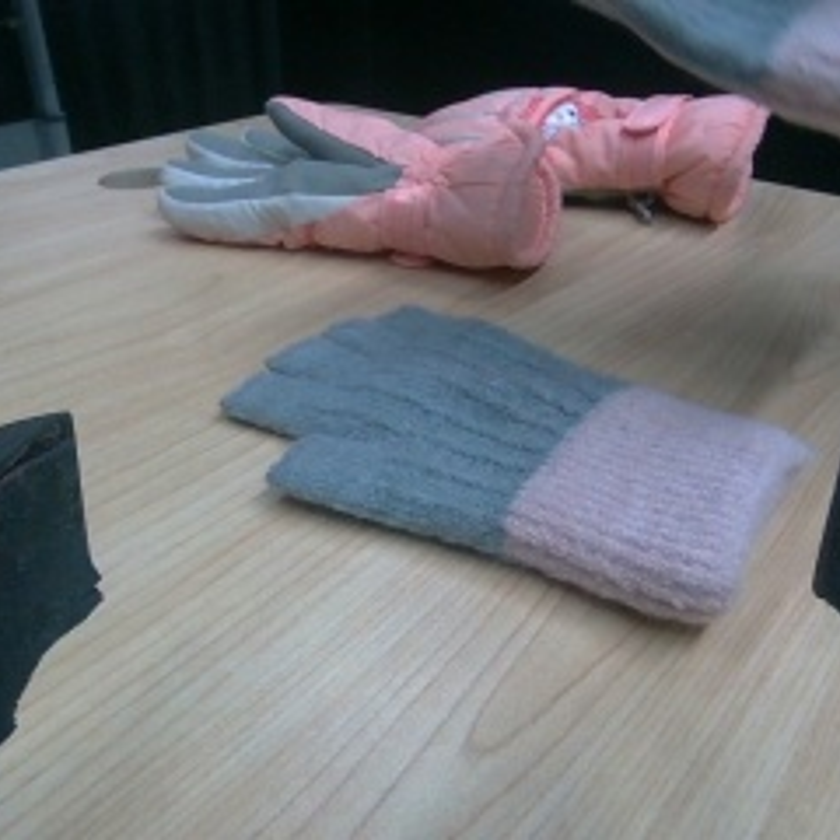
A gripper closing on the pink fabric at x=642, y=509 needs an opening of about 0.050 m.
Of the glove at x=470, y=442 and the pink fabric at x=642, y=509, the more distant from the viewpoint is the glove.
